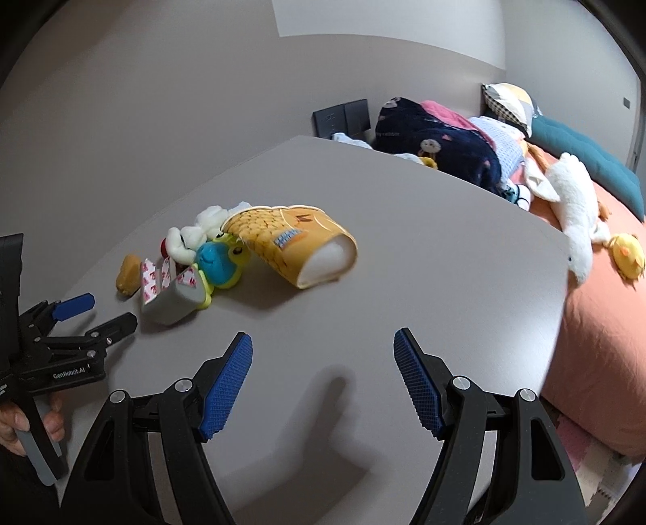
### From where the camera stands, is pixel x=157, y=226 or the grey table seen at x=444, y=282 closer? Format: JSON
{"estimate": "grey table seen at x=444, y=282"}

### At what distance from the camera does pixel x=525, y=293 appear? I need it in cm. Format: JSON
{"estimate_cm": 15.4}

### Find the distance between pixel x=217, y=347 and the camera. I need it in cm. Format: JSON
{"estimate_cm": 16.7}

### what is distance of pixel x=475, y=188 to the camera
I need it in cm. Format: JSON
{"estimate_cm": 25.3}

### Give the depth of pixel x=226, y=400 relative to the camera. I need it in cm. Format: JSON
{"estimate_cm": 8.0}

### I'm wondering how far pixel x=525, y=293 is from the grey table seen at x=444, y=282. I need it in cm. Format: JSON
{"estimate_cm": 7.8}

